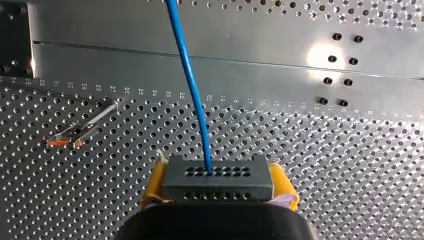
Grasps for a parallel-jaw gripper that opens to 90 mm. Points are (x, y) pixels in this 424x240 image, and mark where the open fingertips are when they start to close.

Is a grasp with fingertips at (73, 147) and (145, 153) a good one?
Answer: No

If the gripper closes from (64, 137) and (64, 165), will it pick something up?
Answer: No

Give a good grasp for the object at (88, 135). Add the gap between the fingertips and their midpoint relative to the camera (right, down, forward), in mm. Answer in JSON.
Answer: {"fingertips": [[74, 121], [76, 149]], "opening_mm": 31, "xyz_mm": [-143, 7, 313]}

